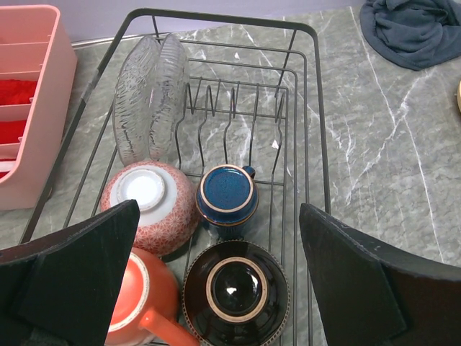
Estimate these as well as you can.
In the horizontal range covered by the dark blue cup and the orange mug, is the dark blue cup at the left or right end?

Right.

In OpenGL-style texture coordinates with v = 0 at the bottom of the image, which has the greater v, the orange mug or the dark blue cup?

The dark blue cup.

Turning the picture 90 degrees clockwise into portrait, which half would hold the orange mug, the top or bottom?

Top.

